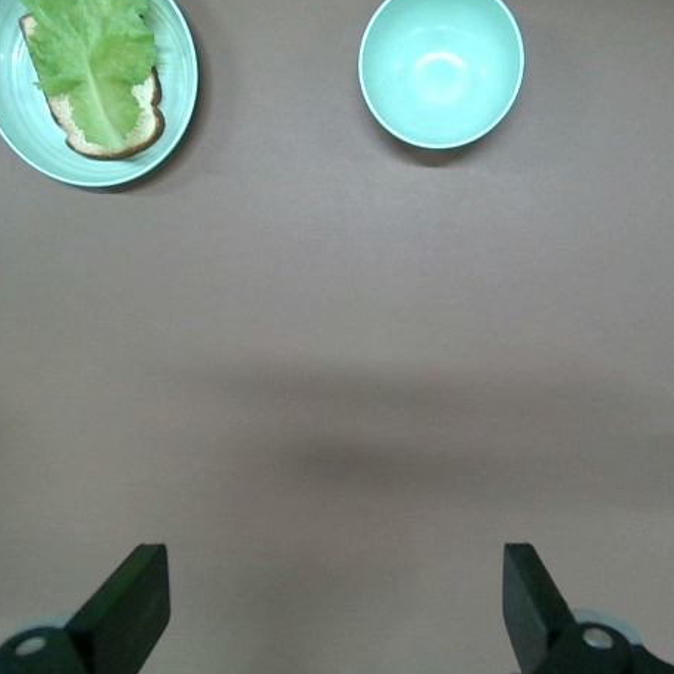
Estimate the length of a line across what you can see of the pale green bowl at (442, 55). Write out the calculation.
True size ≈ 13.7 cm
Opposite edges: (359, 65), (524, 65)
Size in pixels = 524 − 359 = 165 px
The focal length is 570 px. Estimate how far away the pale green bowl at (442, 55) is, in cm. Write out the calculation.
Distance = focal length × true size / size in pixels = 570 × 13.7 / 165 = 47.3 cm
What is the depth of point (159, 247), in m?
0.548
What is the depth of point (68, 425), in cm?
58.0
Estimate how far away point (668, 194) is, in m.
0.521
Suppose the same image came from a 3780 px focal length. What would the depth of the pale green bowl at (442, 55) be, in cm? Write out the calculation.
Distance = focal length × true size / size in pixels = 3780 × 13.7 / 165 = 313.9 cm
